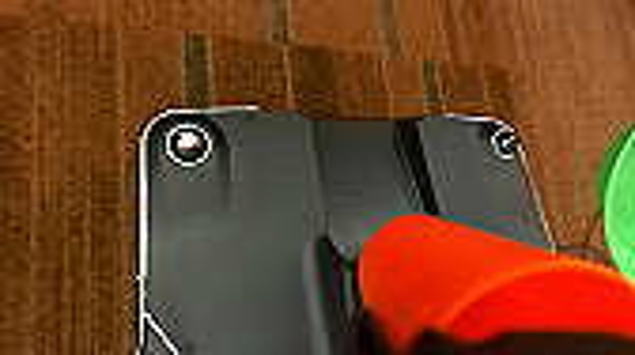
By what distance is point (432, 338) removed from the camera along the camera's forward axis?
91 mm

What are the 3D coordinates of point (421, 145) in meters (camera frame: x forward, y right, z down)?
(0.583, 0.177, -0.055)

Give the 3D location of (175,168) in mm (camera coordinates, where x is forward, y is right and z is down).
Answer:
(429, -177, -12)

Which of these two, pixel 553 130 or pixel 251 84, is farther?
pixel 553 130

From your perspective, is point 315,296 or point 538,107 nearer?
point 315,296

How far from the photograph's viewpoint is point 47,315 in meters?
0.577

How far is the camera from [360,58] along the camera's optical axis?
0.884 m

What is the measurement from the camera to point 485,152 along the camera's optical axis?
2.081 ft

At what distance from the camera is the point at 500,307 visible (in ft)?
0.495

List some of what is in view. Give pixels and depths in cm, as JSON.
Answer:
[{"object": "orange plastic bowl", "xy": [478, 285], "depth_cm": 10.7}]

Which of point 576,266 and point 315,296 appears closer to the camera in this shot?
point 576,266

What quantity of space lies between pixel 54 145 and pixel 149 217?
0.386m

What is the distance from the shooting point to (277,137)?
0.481 meters

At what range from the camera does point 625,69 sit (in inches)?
44.08

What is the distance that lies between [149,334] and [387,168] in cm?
41.7

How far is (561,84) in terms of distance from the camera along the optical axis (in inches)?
41.96

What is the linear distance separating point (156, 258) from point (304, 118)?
26.8 cm

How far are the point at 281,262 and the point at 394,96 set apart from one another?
25.48 inches
